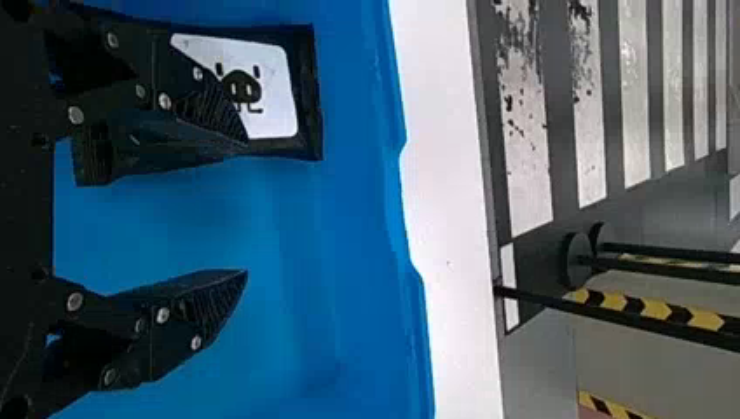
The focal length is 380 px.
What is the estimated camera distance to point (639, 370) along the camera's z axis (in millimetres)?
1984

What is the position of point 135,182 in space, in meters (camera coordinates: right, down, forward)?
(-0.134, -0.015, 0.214)

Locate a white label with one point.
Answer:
[274, 105]

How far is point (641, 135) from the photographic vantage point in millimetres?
2874

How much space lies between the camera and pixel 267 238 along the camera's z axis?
263 millimetres

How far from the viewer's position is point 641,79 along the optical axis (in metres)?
2.83

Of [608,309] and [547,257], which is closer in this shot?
[608,309]

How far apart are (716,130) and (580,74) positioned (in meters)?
3.55

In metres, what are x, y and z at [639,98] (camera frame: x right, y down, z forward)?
(2.036, -0.830, 2.829)

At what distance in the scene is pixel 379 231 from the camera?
247 millimetres

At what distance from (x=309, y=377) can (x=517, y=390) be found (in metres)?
1.93

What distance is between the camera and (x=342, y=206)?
10.42 inches

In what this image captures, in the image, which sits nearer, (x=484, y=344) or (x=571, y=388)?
(x=484, y=344)

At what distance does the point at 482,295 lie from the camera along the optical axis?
41.2 centimetres

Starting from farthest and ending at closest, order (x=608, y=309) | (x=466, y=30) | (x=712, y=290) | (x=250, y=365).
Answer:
1. (x=712, y=290)
2. (x=608, y=309)
3. (x=466, y=30)
4. (x=250, y=365)

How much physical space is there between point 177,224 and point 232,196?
0.124 ft

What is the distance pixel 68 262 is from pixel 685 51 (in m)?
4.77

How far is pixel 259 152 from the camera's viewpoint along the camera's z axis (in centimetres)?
23.2
